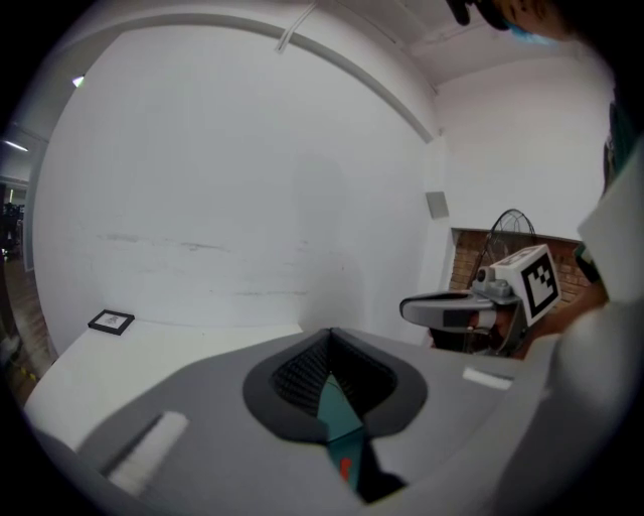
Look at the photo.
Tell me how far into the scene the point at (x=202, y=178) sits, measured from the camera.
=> 36.8 centimetres
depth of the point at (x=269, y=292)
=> 53.5 centimetres
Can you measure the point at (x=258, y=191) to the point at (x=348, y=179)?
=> 39.3 centimetres
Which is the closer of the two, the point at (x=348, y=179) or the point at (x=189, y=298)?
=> the point at (x=189, y=298)
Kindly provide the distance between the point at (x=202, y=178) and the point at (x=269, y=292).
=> 44.7 centimetres
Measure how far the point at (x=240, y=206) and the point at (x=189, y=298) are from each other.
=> 35.4 centimetres
